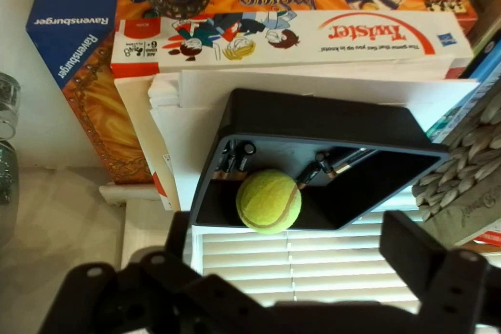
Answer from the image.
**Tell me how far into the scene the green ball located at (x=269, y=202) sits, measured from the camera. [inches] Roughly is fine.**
13 inches

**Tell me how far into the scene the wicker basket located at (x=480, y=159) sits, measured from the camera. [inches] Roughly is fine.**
15 inches

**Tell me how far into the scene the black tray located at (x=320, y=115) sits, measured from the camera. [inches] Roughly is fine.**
10 inches

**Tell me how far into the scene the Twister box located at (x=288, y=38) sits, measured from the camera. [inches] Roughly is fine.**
10 inches

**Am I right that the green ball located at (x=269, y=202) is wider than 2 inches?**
yes

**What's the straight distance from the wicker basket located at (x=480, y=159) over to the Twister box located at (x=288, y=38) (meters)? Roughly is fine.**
0.27 meters

